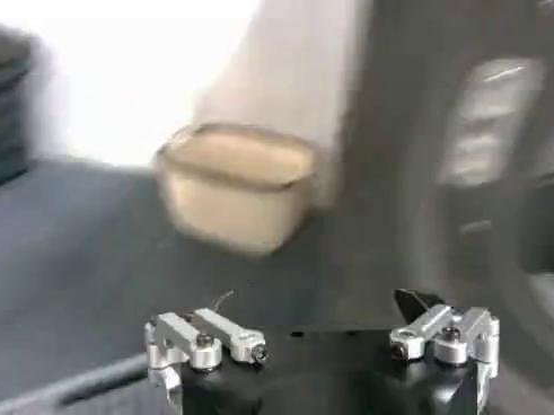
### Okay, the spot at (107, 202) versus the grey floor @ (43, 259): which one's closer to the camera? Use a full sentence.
For the spot at (107, 202) versus the grey floor @ (43, 259), closer to the camera is the grey floor @ (43, 259).

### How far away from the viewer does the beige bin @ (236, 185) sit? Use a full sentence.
From the viewpoint of this photo, the beige bin @ (236, 185) is 995 mm away.

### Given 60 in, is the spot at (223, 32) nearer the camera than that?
Yes.

